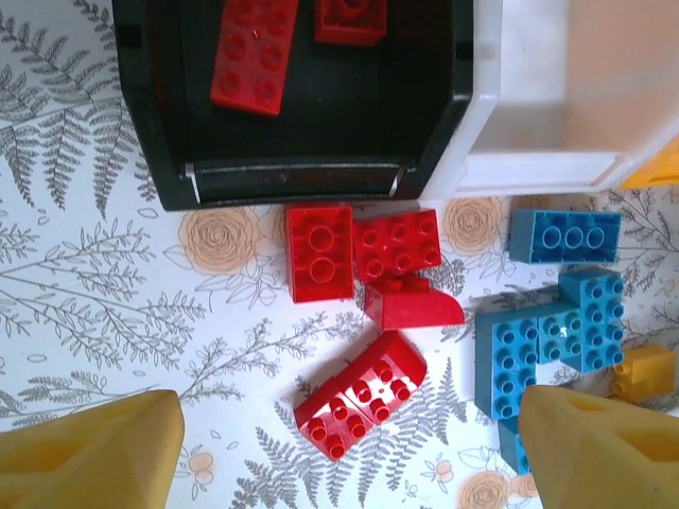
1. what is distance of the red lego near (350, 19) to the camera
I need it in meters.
0.194 meters.
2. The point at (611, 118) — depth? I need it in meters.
I'd say 0.217 meters.
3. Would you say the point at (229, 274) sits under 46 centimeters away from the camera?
Yep.
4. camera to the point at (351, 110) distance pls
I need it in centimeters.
Close to 21.7 centimeters.
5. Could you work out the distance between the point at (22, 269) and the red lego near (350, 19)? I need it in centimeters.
19.6 centimeters
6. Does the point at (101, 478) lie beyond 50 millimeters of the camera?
Yep.
